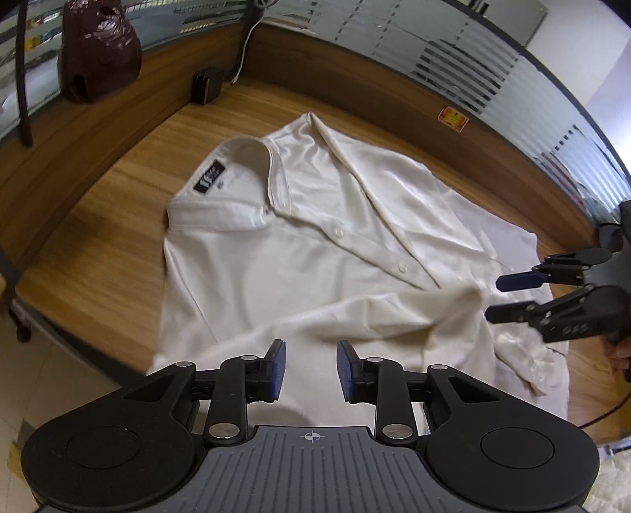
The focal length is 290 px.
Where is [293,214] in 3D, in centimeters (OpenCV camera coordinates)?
(-2.1, -6.0, 29.6)

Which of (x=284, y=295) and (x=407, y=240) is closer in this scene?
(x=284, y=295)

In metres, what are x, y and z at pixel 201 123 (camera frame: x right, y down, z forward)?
(-0.155, -0.208, 0.354)

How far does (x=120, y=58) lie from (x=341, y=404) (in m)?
0.316

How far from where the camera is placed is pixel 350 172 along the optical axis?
37.6 cm

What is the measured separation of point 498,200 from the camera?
56.5 cm

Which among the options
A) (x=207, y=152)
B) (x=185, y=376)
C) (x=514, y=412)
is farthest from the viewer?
(x=207, y=152)

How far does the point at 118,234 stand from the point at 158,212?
0.047 meters

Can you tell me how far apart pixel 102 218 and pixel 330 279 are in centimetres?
23.5

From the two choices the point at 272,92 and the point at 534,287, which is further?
the point at 272,92

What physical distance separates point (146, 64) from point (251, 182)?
20.1 centimetres

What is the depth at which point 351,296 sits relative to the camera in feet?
0.915

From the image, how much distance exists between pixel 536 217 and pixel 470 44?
0.452m

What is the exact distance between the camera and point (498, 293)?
359mm

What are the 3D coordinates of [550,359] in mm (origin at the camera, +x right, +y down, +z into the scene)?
(366, 133, 334)

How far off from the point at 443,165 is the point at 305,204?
38.8cm

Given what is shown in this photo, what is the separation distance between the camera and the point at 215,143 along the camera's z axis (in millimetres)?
338

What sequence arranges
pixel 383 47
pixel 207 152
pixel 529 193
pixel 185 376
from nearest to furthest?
pixel 185 376 → pixel 207 152 → pixel 383 47 → pixel 529 193

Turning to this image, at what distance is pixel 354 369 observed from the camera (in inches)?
3.83

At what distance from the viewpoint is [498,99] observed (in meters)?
0.436

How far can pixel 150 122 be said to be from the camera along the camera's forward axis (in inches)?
12.08

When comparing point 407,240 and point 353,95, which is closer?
point 407,240

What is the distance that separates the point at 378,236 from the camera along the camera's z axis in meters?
0.327
